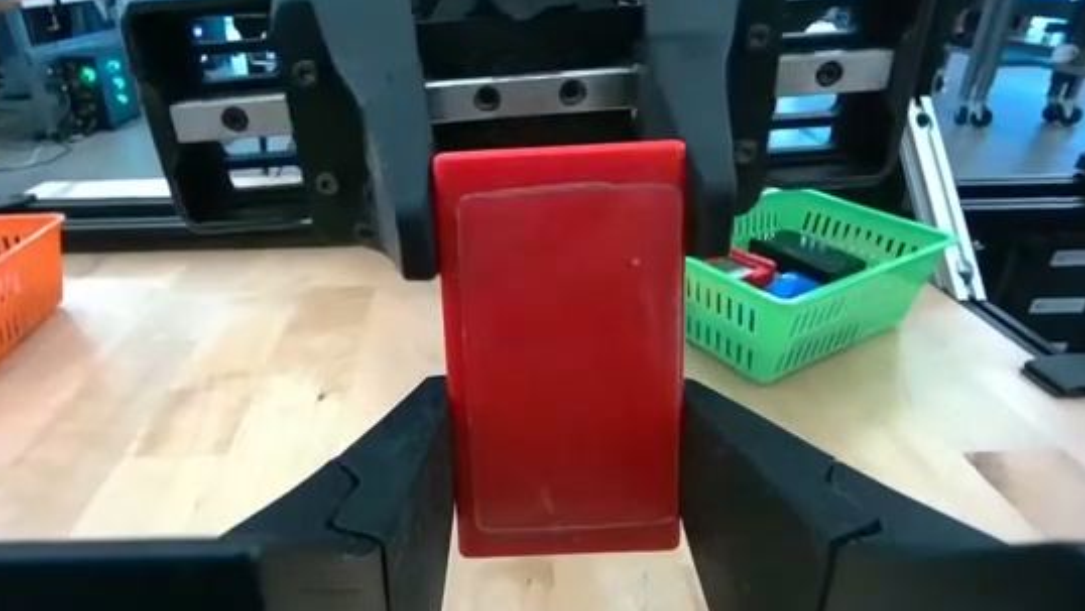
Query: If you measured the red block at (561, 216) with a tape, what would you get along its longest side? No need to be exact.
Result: 6cm.
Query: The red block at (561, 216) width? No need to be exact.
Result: 3cm.
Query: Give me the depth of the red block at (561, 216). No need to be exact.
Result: 9cm.
